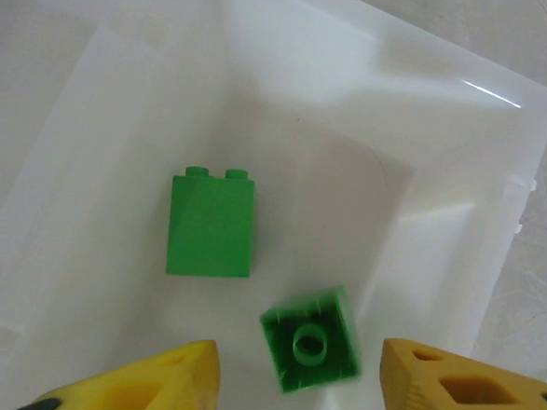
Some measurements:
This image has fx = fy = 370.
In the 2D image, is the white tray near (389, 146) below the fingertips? No.
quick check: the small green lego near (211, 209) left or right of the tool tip left
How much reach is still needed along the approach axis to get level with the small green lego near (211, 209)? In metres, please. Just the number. 0.061
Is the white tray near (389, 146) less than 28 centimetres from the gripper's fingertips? Yes.
